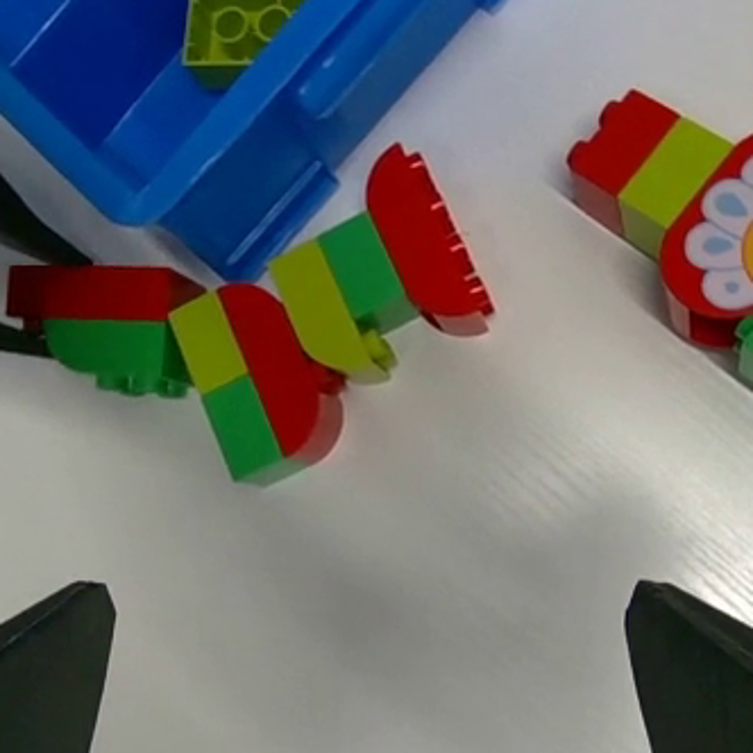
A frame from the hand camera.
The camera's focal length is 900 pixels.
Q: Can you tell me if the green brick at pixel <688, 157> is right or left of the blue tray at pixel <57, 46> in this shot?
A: right
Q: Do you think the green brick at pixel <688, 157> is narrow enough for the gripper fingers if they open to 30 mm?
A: yes
